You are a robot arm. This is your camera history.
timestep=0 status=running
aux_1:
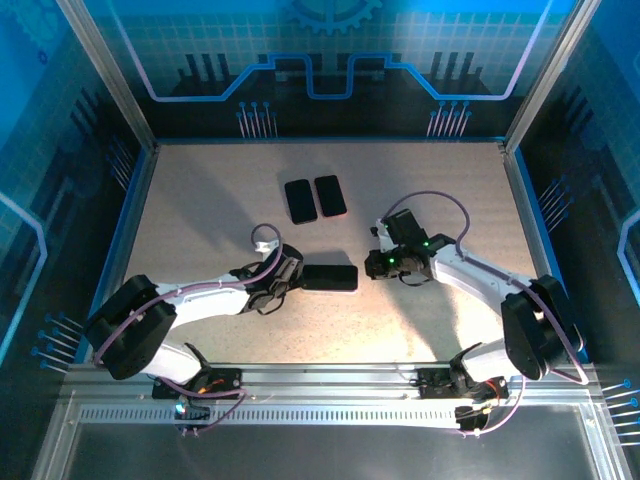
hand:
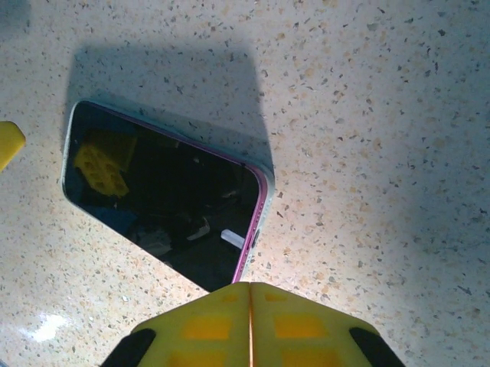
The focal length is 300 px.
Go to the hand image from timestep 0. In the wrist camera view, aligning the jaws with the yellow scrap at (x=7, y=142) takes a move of 14.4 cm left and 1.8 cm up.
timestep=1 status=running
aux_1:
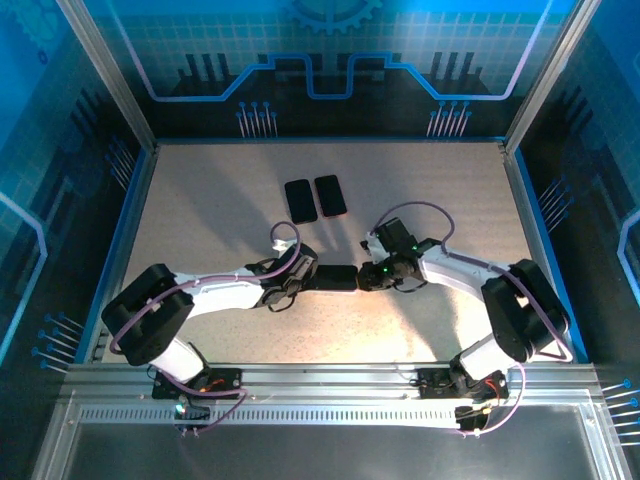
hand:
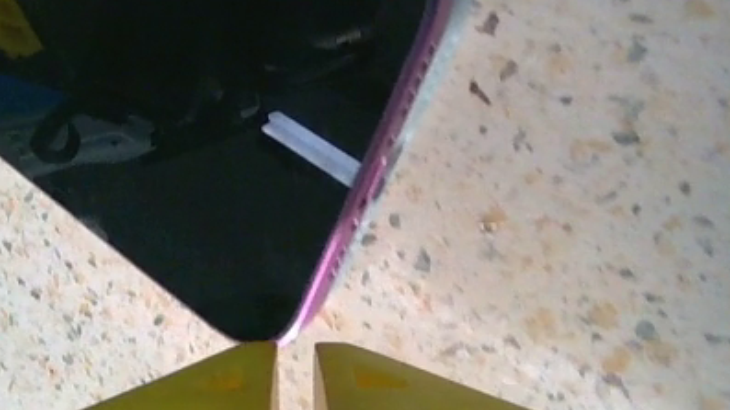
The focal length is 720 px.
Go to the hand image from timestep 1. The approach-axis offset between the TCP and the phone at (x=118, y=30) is 5.3 cm.
